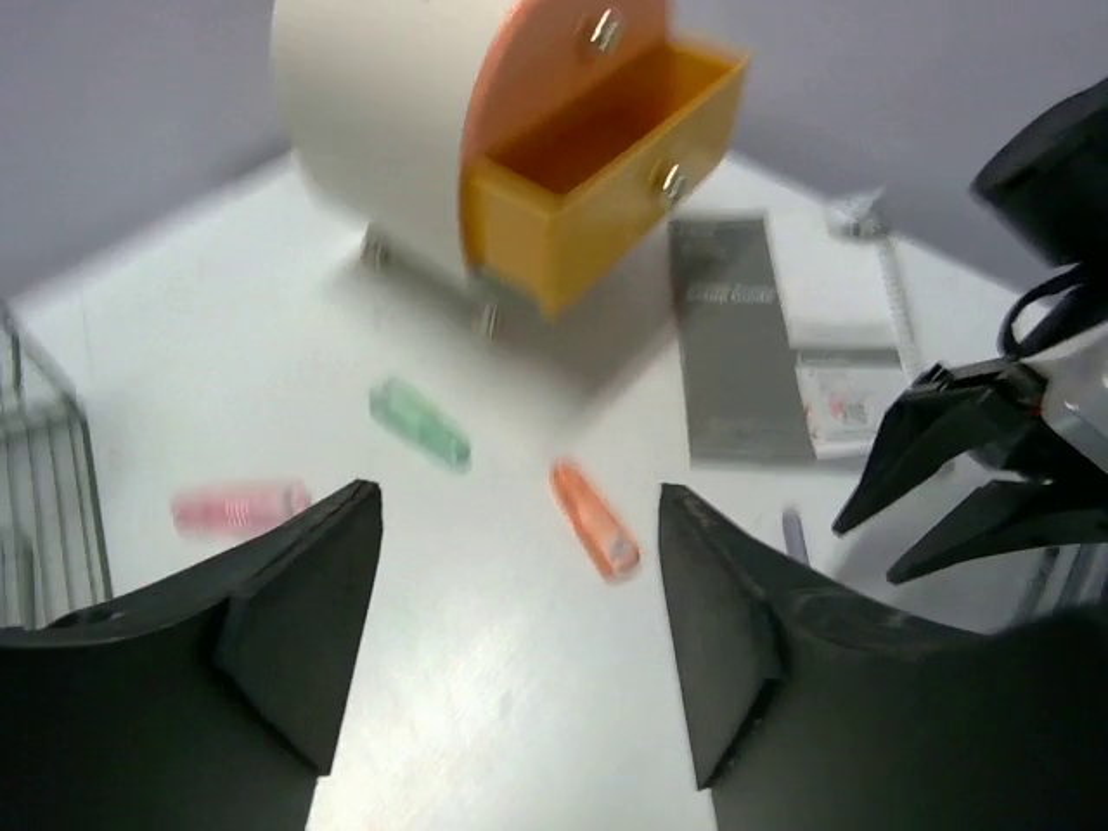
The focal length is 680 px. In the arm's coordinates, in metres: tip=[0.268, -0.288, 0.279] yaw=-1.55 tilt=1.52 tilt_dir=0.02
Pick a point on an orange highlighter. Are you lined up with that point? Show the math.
Orange highlighter: at (594, 516)
Spot straight below the gripper: (506, 751)
Offset right in the image ≈ 0.052 m
Offset up in the image ≈ 0.137 m
Image right, in the arm's axes = (cos(yaw), sin(yaw)) = (cos(-1.55), sin(-1.55)) = (0.021, -1.000)
Image up, in the arm's axes = (-sin(yaw), cos(yaw)) = (1.000, 0.021)
Move = offset right * image right + offset up * image up = 0.052 * (0.021, -1.000) + 0.137 * (1.000, 0.021) = (0.138, -0.049) m
Target = tip + move = (0.268, -0.288) + (0.138, -0.049) = (0.406, -0.337) m
Distance to move = sqrt(0.138^2 + (-0.049)^2) = 0.146 m
Lined up (within 0.02 m)? 0.146 >= 0.02, so no
